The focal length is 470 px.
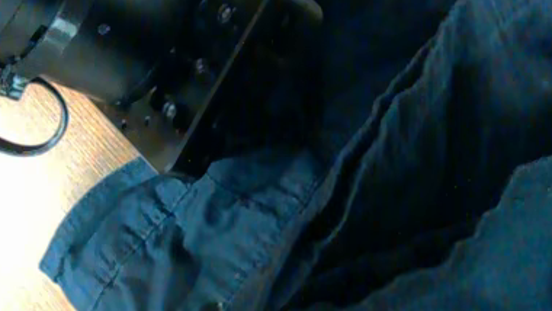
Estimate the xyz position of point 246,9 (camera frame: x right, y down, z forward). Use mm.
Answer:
(-9, -40, 131)

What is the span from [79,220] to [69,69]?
0.131 metres

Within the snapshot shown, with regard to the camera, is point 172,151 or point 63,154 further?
point 63,154

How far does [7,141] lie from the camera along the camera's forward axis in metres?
0.229

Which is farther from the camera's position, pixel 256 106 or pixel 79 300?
pixel 79 300

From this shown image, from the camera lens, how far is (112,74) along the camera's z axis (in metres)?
0.136

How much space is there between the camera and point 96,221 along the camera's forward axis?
0.773ft

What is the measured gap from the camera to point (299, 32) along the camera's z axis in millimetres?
145

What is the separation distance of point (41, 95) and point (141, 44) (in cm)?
15.4

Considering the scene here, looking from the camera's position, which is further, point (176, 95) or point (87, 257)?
point (87, 257)

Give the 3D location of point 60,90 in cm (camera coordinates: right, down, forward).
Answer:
(-12.1, -3.6, 25.4)

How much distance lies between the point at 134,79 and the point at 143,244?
0.361 ft

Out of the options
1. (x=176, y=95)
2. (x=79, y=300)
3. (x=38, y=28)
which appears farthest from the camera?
(x=79, y=300)

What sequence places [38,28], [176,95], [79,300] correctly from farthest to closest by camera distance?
[79,300] → [176,95] → [38,28]

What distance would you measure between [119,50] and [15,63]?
0.029 meters

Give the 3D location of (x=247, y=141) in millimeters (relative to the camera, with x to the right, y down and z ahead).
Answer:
(-10, -4, 152)

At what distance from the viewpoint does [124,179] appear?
9.35 inches

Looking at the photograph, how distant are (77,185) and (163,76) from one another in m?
0.135

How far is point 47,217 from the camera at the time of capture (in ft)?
0.813

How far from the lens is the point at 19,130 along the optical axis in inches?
10.00

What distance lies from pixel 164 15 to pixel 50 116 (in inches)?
6.08

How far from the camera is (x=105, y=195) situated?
0.237 meters

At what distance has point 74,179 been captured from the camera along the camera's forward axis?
9.78 inches
